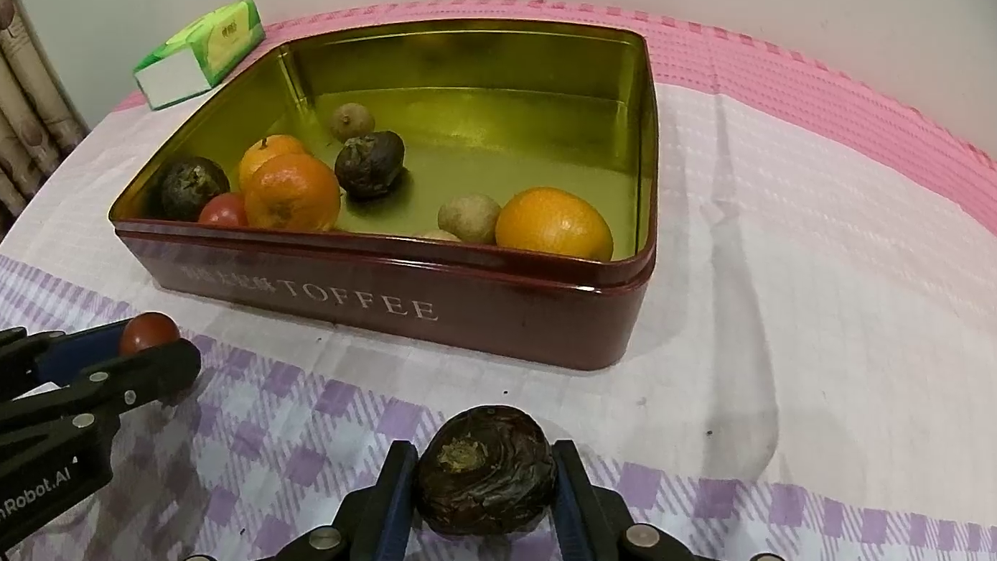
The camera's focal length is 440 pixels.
Query: Measuring distance in pixels from the image's bottom edge, which of the dark wrinkled fruit at pixel (485, 475) or the tomato at pixel (222, 210) is farther?
Result: The tomato
Query: Leaving out the nearer of the dark wrinkled fruit at pixel (485, 475) and the tomato at pixel (222, 210) to the camera, is the dark wrinkled fruit at pixel (485, 475) the one left?
Result: No
Query: In the camera image, the tomato at pixel (222, 210) is present on which side of the dark wrinkled fruit at pixel (485, 475): left or right?
Result: Left
Query: First claim: the tomato at pixel (222, 210) is closer to the camera than the dark wrinkled fruit at pixel (485, 475). Second claim: the dark wrinkled fruit at pixel (485, 475) is closer to the camera than the tomato at pixel (222, 210). Which should be accepted, the second claim or the first claim?
Result: The second claim
Query: Sweeping the dark wrinkled fruit at pixel (485, 475) farther from the tomato at pixel (222, 210): fingers go on which side of the dark wrinkled fruit at pixel (485, 475), left or right, in the camera view?
Result: Left
Query: After applying np.flipud to the image, which would appear higher, the orange at pixel (545, 220) or the dark wrinkled fruit at pixel (485, 475)?
Result: The dark wrinkled fruit
